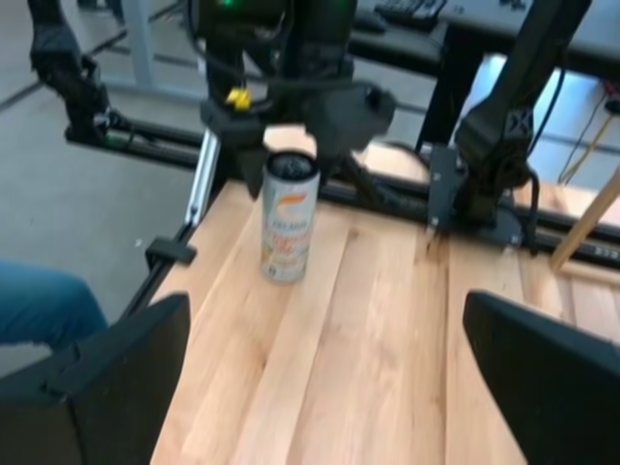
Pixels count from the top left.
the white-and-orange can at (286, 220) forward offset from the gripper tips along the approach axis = 31.4 cm
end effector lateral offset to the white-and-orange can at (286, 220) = Left by 1.7 cm
